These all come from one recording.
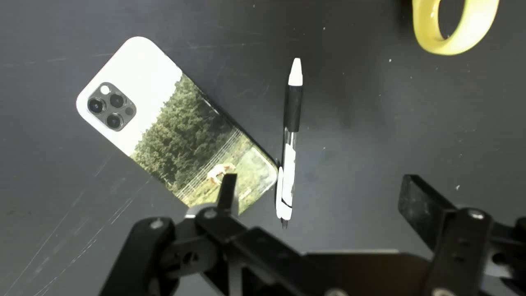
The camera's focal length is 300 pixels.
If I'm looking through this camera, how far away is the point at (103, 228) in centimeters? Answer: Approx. 25.6cm
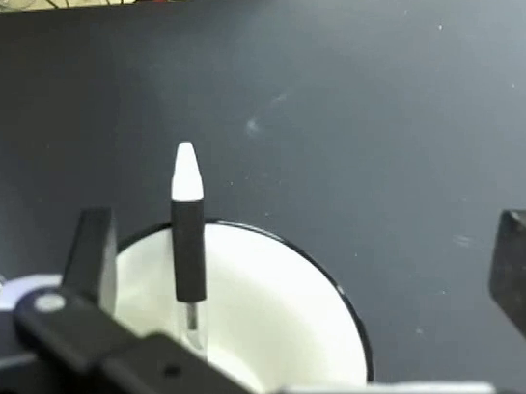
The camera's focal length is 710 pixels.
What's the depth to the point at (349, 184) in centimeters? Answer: Approx. 40.1cm
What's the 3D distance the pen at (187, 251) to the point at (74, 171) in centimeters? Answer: Approx. 14.4cm
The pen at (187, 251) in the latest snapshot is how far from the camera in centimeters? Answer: Approx. 23.3cm
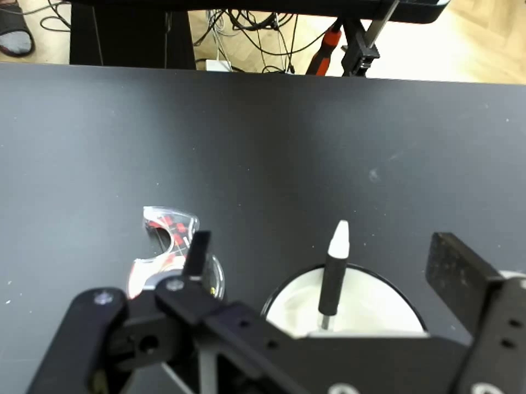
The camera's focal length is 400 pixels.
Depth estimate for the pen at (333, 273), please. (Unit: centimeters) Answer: Approx. 21.2cm
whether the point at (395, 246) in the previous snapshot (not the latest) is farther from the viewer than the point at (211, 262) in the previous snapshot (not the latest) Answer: Yes
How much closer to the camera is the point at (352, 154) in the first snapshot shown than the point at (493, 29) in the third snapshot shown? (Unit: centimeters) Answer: 166.6cm
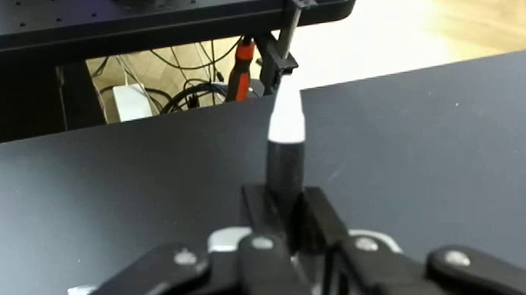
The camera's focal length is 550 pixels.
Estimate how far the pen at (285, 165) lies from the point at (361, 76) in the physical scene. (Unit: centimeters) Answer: Approx. 161.6cm
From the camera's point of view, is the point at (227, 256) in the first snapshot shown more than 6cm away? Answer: Yes
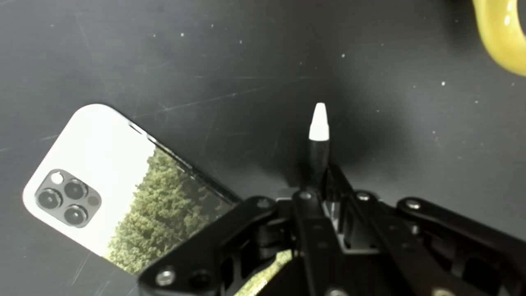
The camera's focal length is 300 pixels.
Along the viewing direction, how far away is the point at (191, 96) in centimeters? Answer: Approx. 15.8cm
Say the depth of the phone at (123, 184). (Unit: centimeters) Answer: Approx. 16.2cm
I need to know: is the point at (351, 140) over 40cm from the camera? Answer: No
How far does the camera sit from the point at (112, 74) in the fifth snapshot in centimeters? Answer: Approx. 15.4cm
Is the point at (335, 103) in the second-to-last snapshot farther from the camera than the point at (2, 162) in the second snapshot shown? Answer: Yes
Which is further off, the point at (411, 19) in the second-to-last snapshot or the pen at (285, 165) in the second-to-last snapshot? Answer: The point at (411, 19) in the second-to-last snapshot
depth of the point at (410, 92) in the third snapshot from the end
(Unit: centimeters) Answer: Approx. 43.8cm
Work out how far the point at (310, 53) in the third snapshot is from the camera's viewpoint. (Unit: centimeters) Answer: Approx. 147.5cm
